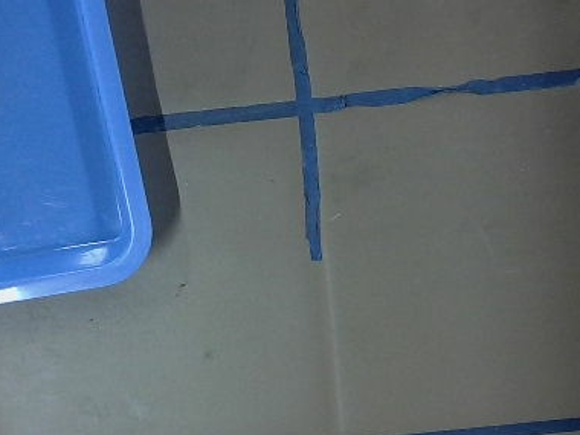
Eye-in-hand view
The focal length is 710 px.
Estimate the distance between the camera and the point at x=509, y=394. I need it in centimetres. Round it. Digits only.
=> 49
For this image, determine the depth of the point at x=527, y=193. I need it in centimetres. Round it. Digits only.
=> 47
What is the depth value of the point at x=357, y=368 (centimetres)? Round it. Digits only.
=> 49
Estimate the camera's range to the point at x=231, y=409. I need it in centimetres. Round it. Digits only.
=> 50
What is the distance between the point at x=357, y=368 and the point at x=509, y=394, measured point to point (centimetres)? Round it. Digits only.
=> 11
Report the depth value at the point at x=197, y=159. I need it in centimetres. Round it. Digits only.
=> 46
Estimate depth: the point at x=188, y=354. I need it in centimetres. Round it. Digits only.
=> 49
